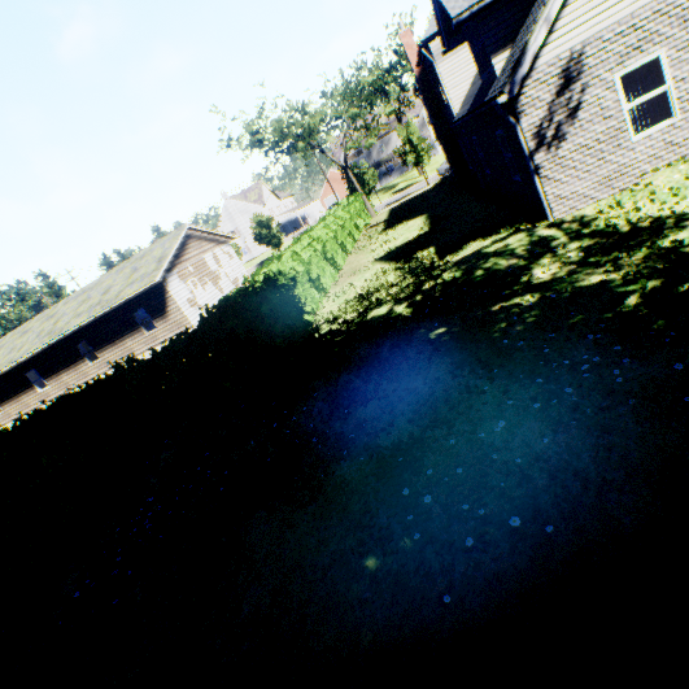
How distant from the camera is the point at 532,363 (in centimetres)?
606

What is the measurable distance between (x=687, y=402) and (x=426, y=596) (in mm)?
3216

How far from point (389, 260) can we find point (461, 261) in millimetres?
6762

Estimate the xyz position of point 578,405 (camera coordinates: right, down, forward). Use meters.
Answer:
(2.76, 0.71, 4.91)

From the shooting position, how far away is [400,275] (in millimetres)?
14330

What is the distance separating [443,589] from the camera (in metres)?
3.81

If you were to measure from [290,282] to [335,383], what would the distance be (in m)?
6.16

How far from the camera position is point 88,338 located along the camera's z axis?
2607cm

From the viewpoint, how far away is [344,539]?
495cm

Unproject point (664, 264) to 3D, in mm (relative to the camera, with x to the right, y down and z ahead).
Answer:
(5090, -1281, 6550)

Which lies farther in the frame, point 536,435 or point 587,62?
point 587,62

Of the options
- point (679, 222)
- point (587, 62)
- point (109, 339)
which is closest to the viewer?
point (679, 222)

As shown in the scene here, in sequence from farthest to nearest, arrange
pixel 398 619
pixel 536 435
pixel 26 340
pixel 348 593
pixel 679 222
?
1. pixel 26 340
2. pixel 679 222
3. pixel 536 435
4. pixel 348 593
5. pixel 398 619

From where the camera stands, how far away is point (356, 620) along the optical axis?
3.98 metres

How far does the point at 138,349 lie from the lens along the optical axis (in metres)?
25.9

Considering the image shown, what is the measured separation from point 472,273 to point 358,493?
6.40 meters

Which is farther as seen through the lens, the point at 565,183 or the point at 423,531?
the point at 565,183

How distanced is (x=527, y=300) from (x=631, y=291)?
5.58ft

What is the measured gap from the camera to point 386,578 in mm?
4210

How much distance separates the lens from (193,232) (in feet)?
94.2

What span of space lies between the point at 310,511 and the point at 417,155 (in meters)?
45.1

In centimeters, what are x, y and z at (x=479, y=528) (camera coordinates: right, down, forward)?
(134, 182, 416)

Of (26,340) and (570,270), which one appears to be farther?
(26,340)
